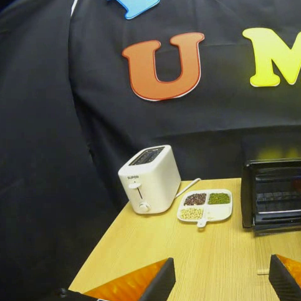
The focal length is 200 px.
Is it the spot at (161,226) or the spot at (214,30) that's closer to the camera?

the spot at (161,226)

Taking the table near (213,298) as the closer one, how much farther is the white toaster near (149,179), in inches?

10.6 inches

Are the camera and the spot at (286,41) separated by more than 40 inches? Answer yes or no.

no

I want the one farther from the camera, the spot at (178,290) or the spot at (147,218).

the spot at (147,218)

